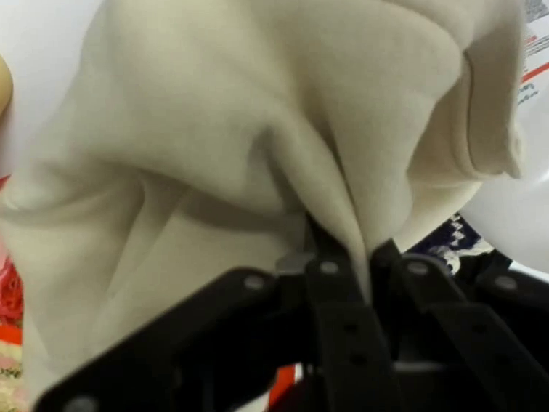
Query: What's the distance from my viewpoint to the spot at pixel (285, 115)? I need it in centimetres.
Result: 14.6 cm
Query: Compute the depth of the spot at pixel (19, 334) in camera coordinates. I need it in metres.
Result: 0.396 m
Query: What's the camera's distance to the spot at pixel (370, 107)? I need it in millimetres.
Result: 138 mm
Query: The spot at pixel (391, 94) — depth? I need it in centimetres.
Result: 13.6 cm
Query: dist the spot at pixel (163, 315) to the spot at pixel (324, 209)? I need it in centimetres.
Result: 5.6 cm
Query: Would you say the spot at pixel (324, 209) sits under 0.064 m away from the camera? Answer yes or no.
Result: No
